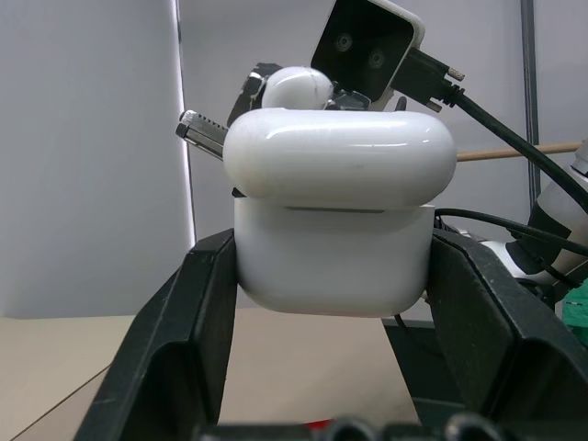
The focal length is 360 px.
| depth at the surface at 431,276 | 9.2 centimetres. |
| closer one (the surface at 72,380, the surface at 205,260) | The surface at 205,260. |
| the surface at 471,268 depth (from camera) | 7.3 centimetres. |
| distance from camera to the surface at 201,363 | 6.3 centimetres. |
